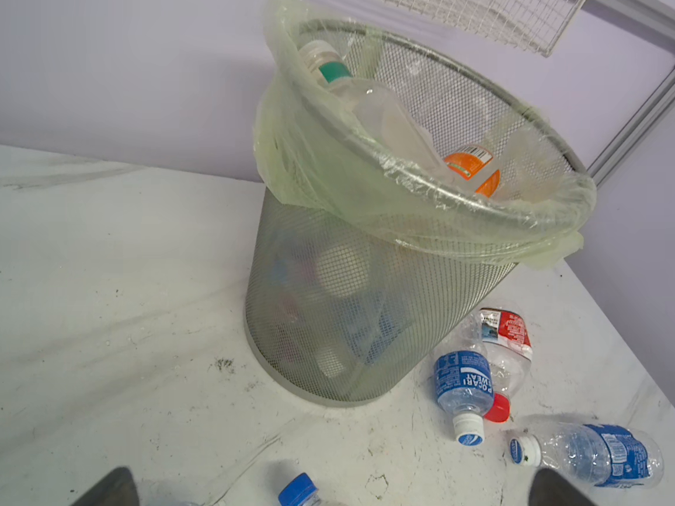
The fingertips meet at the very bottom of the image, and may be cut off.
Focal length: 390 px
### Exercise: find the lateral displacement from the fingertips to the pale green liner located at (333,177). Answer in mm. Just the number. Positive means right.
-3

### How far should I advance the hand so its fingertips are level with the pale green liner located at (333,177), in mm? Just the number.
178

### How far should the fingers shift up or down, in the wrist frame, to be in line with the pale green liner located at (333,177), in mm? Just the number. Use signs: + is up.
+25

